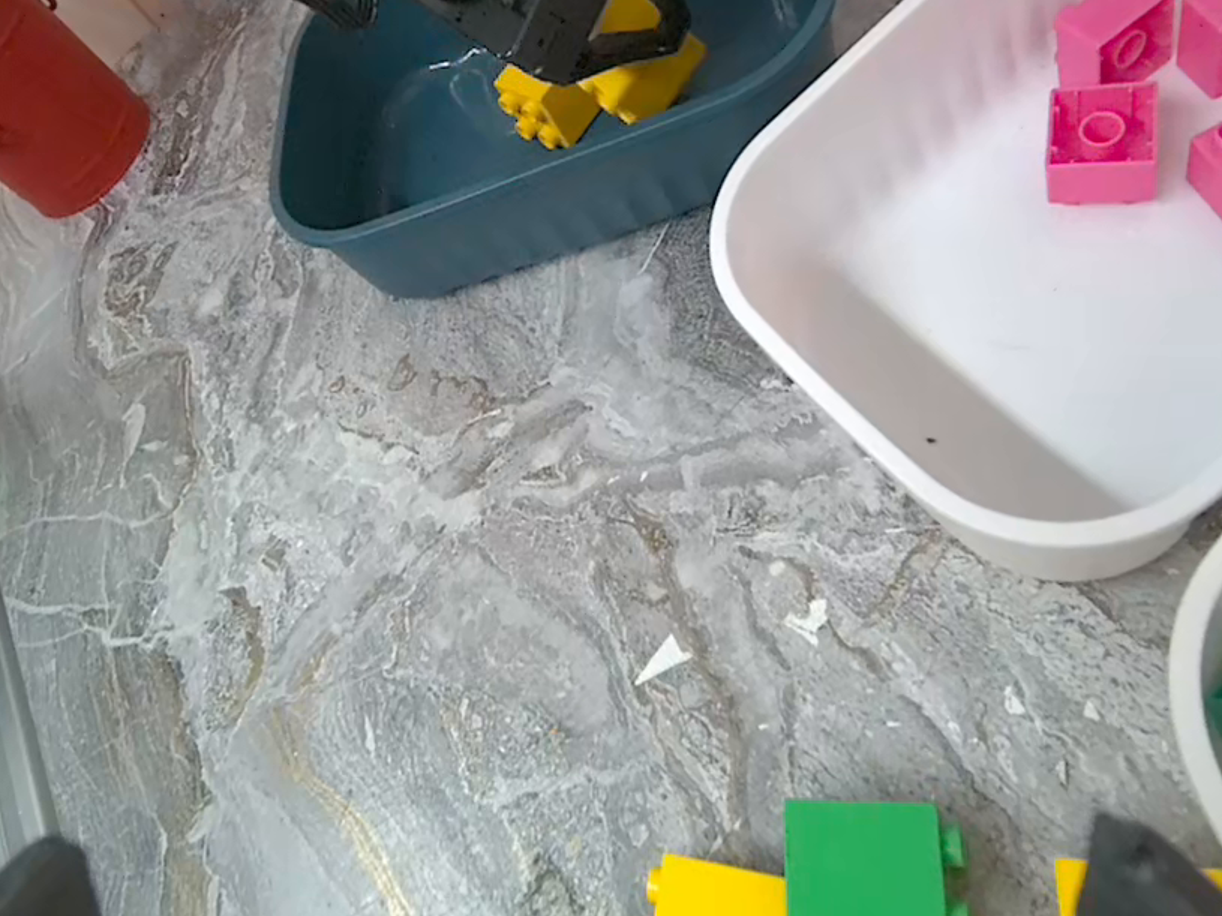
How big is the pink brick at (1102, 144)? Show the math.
Real size ≈ 3.9 cm
Edges: (1102, 86), (1102, 203)
Size in pixels = 203 - 86 = 117 px
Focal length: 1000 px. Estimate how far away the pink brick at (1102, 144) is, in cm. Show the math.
Distance = focal length · real size / size in pixels = 1000 · 3.9 / 117 = 33.3 cm
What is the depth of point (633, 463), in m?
0.366
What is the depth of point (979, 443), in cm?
31.5
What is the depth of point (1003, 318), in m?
0.331
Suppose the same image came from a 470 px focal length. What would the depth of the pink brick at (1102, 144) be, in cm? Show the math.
Distance = focal length · real size / size in pixels = 470 · 3.9 / 117 = 15.7 cm
